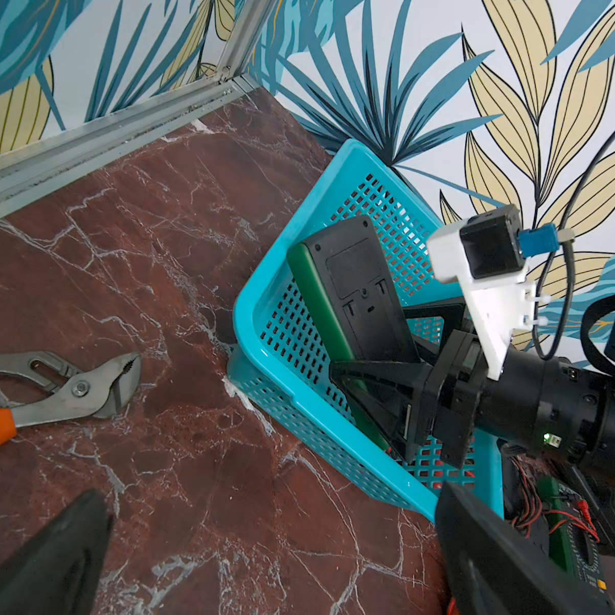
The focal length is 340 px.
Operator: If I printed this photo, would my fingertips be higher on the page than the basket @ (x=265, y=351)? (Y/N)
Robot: N
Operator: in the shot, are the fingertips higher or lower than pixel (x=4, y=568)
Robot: higher
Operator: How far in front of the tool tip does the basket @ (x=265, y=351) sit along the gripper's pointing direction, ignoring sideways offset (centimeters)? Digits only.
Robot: 12.9
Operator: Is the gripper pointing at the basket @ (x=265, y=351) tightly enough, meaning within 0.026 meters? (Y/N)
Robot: N
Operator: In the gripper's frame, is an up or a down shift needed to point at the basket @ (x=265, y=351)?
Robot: down
